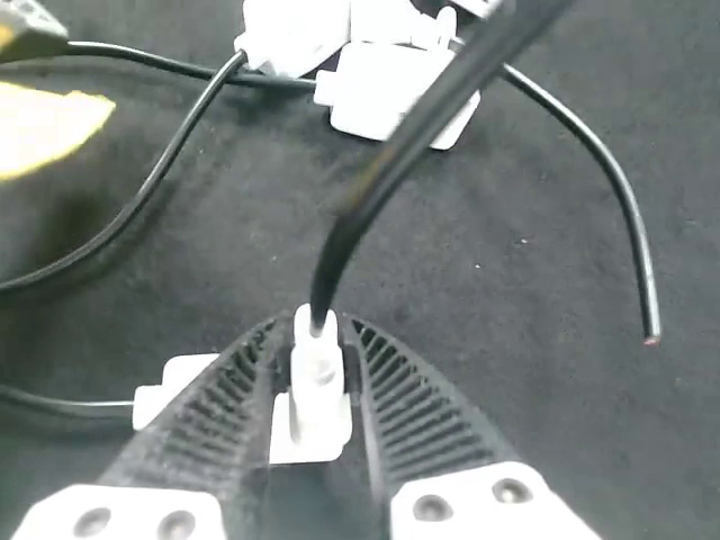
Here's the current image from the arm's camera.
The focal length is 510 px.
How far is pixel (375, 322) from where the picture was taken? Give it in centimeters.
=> Approx. 17.4 centimeters
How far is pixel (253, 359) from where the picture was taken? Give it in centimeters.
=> Approx. 11.2 centimeters
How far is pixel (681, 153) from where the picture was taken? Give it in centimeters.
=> Approx. 23.0 centimeters
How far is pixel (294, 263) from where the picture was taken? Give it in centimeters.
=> Approx. 17.5 centimeters
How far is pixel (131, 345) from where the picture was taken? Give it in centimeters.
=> Approx. 15.6 centimeters
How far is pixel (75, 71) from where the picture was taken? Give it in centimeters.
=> Approx. 18.0 centimeters
